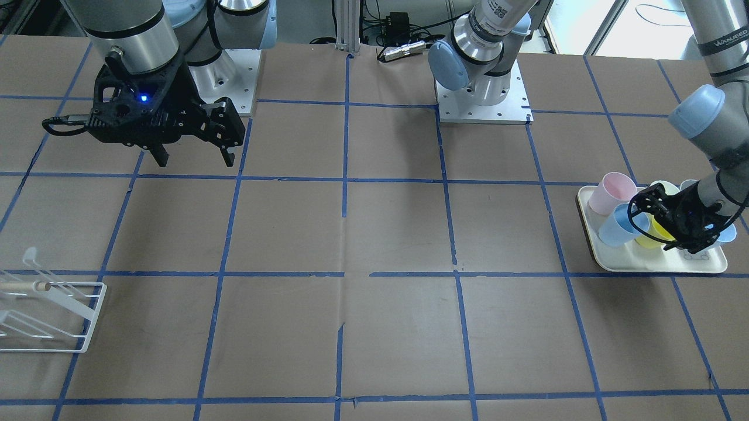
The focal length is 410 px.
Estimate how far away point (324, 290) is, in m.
0.833
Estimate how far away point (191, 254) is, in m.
0.862
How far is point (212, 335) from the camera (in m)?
0.776
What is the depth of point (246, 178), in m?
0.959
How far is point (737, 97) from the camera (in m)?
0.602
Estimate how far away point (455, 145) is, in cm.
103.9
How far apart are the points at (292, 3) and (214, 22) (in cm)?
165.0
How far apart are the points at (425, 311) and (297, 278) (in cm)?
26.9
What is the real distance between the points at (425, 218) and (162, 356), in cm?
59.7
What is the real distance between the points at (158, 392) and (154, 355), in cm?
6.8
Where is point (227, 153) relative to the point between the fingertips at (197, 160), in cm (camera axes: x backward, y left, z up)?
2.2, -4.9, 0.7
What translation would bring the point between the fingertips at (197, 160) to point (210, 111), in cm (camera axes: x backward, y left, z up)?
7.9, -5.0, 4.9
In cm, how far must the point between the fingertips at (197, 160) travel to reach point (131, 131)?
17.2
